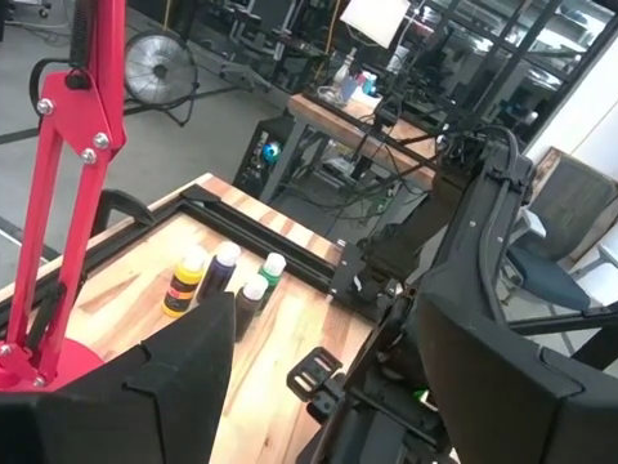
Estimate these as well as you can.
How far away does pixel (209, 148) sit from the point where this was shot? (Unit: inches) Roughly 126.6 inches
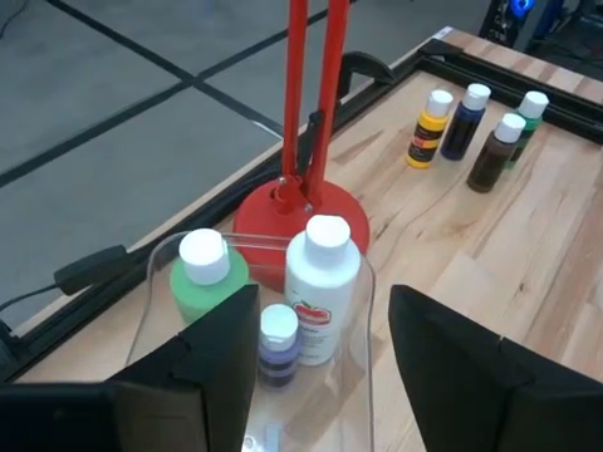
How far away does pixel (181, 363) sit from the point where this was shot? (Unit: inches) Roughly 2.5 inches
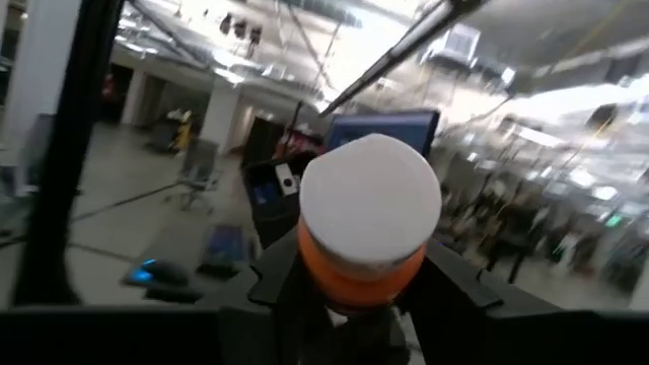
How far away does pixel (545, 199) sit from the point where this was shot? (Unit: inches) Roughly 153.9 inches
